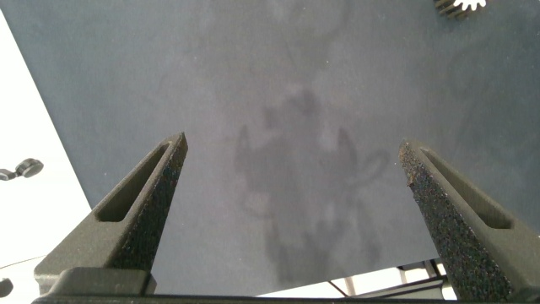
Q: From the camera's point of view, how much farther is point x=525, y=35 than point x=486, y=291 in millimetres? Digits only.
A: 195
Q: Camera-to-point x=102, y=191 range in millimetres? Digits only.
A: 326
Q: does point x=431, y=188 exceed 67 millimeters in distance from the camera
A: yes
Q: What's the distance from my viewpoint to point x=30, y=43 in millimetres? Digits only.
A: 298
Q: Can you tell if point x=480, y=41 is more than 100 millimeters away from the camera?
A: yes
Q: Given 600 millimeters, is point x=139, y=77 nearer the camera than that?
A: yes
